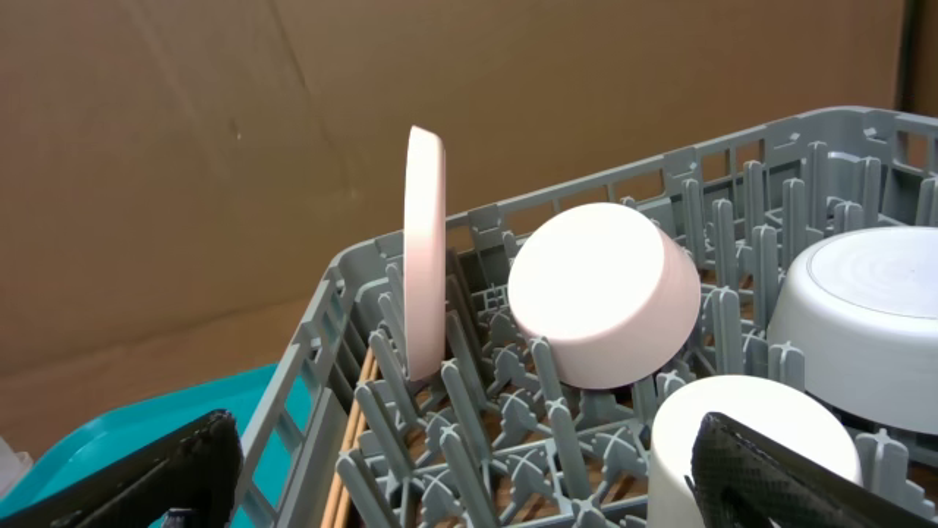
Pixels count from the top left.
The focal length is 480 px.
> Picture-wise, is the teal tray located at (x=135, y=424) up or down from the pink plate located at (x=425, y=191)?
down
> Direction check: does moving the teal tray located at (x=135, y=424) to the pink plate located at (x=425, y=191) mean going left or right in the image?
right
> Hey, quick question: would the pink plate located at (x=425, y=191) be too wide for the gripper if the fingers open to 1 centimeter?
yes
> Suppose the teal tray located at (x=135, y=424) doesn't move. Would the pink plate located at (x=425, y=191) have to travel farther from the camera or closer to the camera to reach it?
farther
